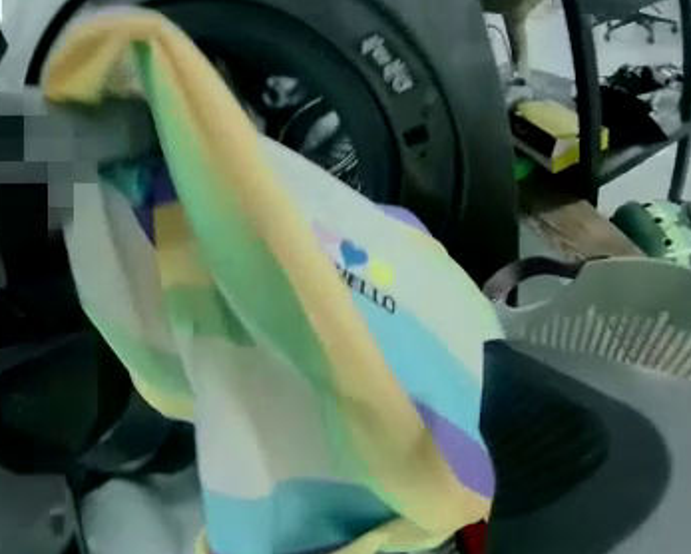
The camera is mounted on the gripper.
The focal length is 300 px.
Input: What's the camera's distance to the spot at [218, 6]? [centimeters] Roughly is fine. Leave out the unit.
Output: 14
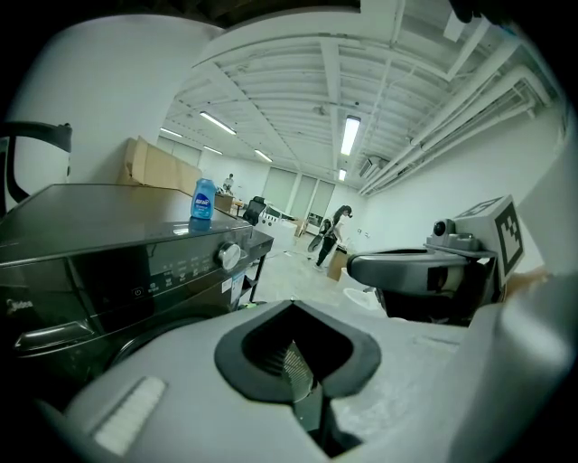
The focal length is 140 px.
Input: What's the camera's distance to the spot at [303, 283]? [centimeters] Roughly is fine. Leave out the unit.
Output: 218
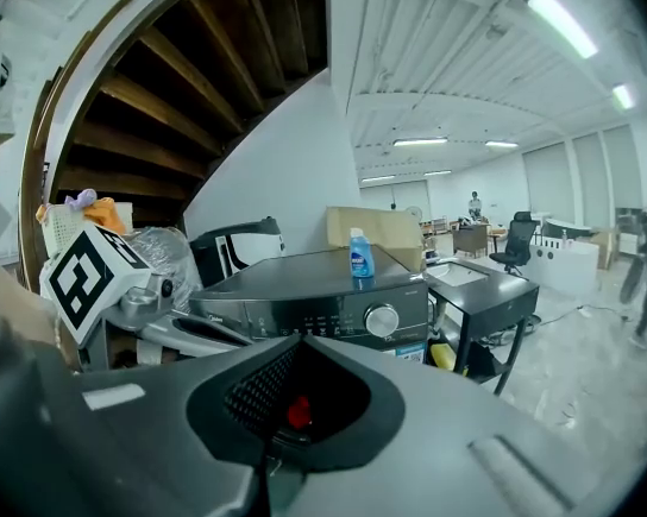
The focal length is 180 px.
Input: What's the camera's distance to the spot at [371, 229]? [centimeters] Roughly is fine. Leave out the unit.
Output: 95
